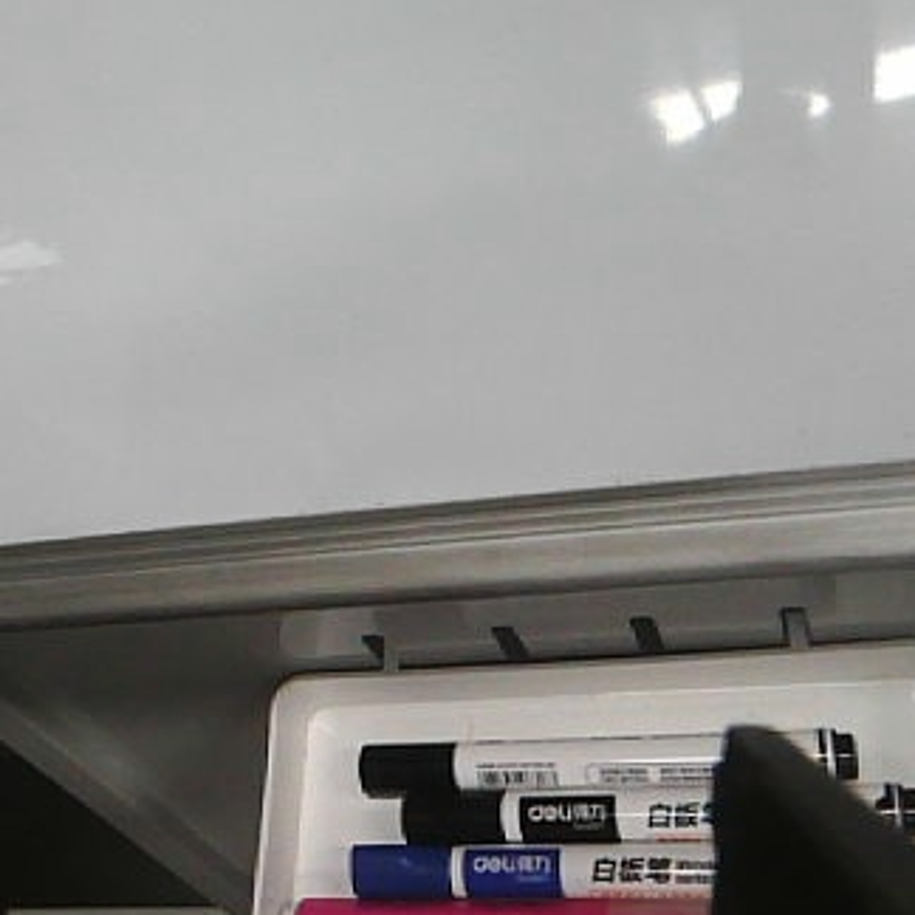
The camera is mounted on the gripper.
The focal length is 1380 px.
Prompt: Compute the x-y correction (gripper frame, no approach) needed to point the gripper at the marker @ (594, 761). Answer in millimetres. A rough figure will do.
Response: Right: 74 mm and down: 151 mm.

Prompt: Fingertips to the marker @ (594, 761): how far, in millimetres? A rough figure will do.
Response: 298 mm.

